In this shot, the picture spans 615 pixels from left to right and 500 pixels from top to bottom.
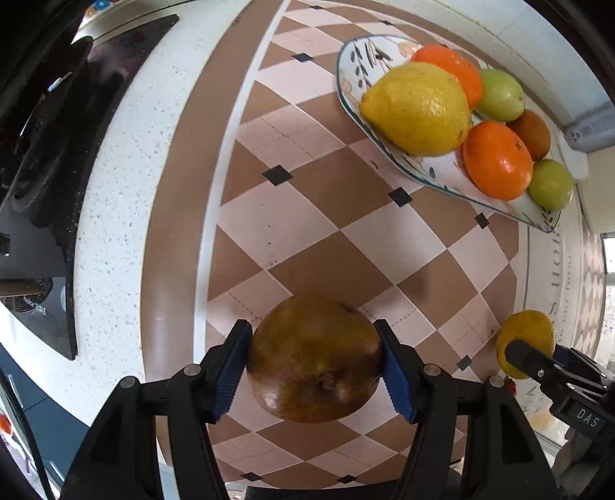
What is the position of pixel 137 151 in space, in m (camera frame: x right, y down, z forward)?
(-0.133, -0.085, 0.131)

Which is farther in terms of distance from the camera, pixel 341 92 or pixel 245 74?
pixel 245 74

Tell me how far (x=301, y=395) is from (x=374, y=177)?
0.135 metres

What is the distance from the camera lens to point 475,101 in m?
0.113

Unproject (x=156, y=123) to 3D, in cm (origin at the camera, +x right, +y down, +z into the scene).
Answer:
(-12.0, -10.8, 13.3)

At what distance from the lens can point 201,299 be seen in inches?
5.33

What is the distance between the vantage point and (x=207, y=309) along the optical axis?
0.136 meters

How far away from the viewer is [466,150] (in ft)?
0.420

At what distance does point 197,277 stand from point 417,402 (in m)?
0.133

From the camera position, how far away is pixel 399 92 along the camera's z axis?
91 millimetres

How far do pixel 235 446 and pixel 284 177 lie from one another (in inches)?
7.87

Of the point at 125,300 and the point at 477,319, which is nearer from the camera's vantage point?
the point at 125,300

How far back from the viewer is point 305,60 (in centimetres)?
14.5

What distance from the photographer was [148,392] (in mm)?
61

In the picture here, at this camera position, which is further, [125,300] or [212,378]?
[125,300]

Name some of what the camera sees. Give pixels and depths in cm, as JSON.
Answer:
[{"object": "brown apple", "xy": [314, 358], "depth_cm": 8.2}]

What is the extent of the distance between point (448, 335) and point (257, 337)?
142mm

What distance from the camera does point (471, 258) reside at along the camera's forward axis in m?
0.154
